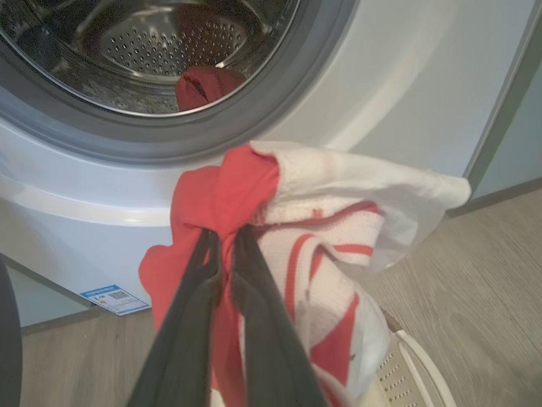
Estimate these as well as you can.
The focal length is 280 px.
[request] how far is it the red-and-white clothes at [328, 226] to point [23, 148]
[reply] 27.9cm
[request] How far is point [523, 198] from where the picture was taken?
[reply] 53.8cm
[request] Could you estimate how far the red-and-white clothes at [328, 226] is from the camera?
[reply] 10.7cm
[request] Point [235, 131] is how far from the camera?
[reply] 27.7cm
[request] Between point [235, 131] and point [67, 219], what's the distance?
[reply] 21.2cm
[request] In this picture, how far from the camera is point [23, 148]?
[reply] 22.2cm
[request] What is the direct line distance between point [523, 198] and point [504, 257]?
[reply] 13.8cm
